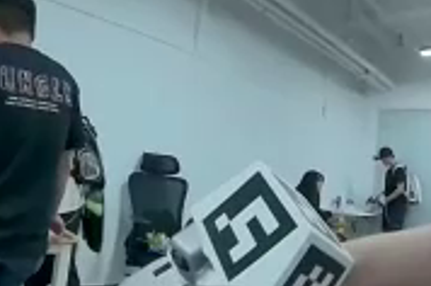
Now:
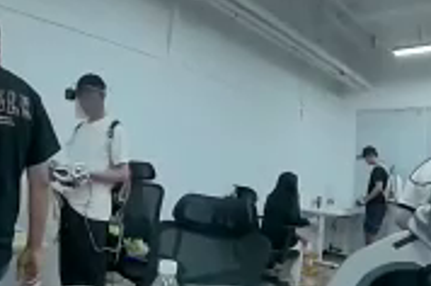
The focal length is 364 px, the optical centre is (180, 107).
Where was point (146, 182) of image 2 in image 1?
[170, 176]
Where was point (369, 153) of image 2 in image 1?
[385, 154]
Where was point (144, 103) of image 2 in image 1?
[168, 95]
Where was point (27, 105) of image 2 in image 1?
[69, 91]
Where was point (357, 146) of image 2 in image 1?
[376, 146]
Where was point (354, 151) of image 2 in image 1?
[373, 151]
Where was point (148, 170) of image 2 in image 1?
[172, 164]
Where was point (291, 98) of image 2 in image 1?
[315, 95]
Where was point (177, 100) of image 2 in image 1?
[204, 93]
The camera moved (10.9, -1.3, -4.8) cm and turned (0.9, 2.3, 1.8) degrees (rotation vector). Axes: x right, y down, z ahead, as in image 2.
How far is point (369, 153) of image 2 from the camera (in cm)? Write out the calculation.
Same point in image 1: (385, 154)
Lens distortion: too large to triangulate
Depth ≈ 519.9 cm
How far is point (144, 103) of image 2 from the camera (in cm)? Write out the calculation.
Same point in image 1: (168, 95)
Lens distortion: small
With the camera's turn undone = (168, 95) rotated by (-0.9, -2.3, -1.8) degrees = (153, 101)
Shift in x = 153 - 144 = 9 px, too small to triangulate
Depth ≈ 334.0 cm
